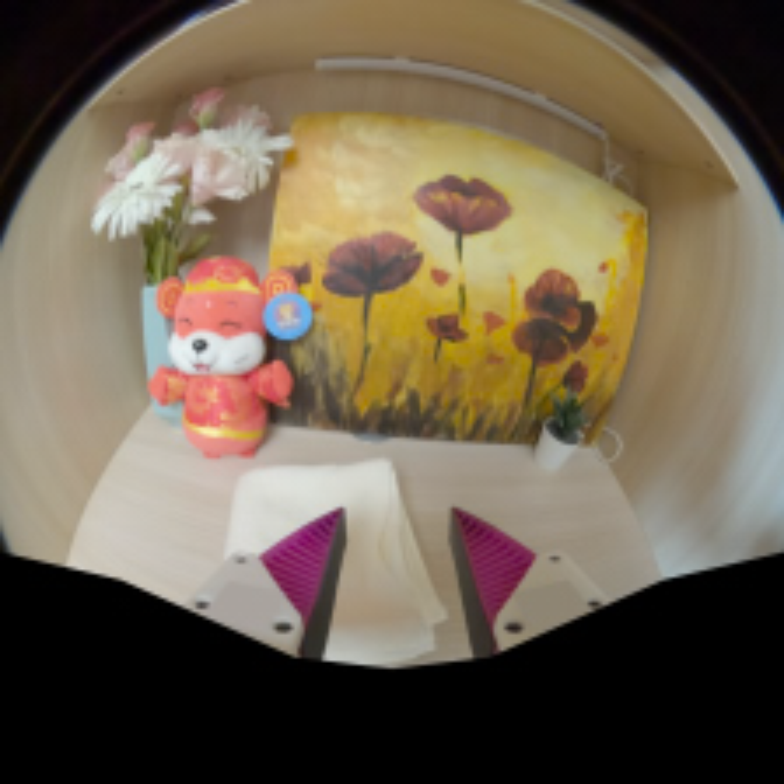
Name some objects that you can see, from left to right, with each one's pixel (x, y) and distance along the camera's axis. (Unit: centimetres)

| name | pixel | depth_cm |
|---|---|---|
| light blue vase | [155, 323] | 26.2 |
| pink and white flower | [197, 215] | 23.5 |
| pink and white flower | [215, 173] | 19.1 |
| red plush toy | [222, 376] | 27.9 |
| white cloth | [386, 607] | 21.4 |
| yellow flower painting | [456, 278] | 31.1 |
| small potted plant | [561, 432] | 35.9 |

